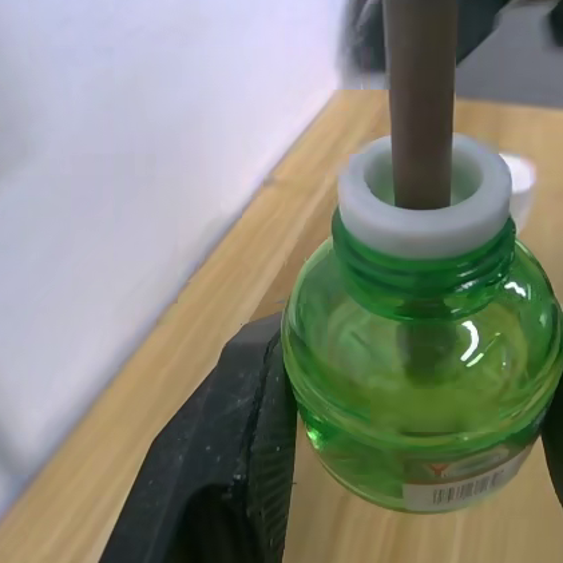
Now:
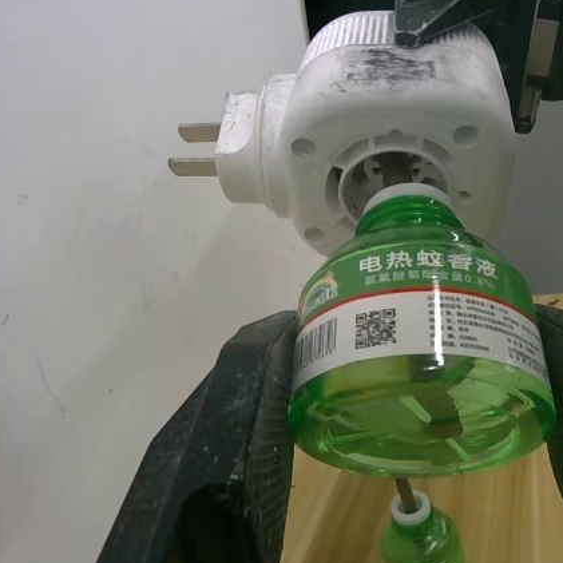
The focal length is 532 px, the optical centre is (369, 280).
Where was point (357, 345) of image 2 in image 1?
moved
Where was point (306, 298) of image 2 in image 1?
moved
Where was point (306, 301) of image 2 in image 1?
moved
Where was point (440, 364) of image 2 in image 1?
moved
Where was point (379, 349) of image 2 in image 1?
moved
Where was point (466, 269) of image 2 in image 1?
moved
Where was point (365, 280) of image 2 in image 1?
moved
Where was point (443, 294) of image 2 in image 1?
moved
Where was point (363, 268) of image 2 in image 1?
moved
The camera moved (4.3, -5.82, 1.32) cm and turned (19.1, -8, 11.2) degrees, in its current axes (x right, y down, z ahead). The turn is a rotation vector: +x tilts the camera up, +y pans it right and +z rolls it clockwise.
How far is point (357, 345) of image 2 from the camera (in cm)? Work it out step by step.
In image 1: it moved, so can't triangulate
Depth by eye ~ 7.3 cm
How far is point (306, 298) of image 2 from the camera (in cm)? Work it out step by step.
In image 1: it moved, so can't triangulate
Depth by eye ~ 8.7 cm
